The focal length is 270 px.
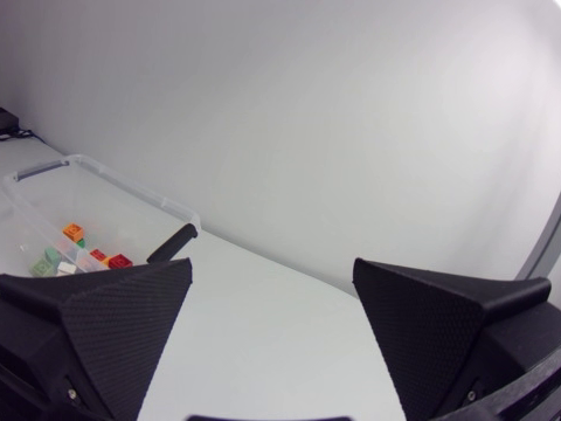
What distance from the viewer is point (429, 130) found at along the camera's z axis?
0.522m

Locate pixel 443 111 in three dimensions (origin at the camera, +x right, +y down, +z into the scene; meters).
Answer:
(0.378, -0.223, 0.500)

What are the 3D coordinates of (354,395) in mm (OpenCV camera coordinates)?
(130, 325, 369)

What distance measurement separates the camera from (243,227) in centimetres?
66.8

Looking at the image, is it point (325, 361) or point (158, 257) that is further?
point (325, 361)

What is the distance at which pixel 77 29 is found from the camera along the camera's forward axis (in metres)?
0.516

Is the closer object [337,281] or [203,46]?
[203,46]

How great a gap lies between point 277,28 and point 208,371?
2.184 ft

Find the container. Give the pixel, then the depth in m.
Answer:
(89, 170), 0.376 m

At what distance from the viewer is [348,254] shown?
25.83 inches

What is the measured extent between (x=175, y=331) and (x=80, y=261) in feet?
0.723

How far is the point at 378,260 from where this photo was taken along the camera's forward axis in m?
0.651

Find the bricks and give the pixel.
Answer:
[97, 254]

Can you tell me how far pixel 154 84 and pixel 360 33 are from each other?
511 mm

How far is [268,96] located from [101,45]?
55.2cm

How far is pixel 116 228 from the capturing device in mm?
399

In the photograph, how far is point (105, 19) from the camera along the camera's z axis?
502 millimetres

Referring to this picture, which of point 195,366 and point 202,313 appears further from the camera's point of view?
point 202,313

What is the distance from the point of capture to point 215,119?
58.2 centimetres
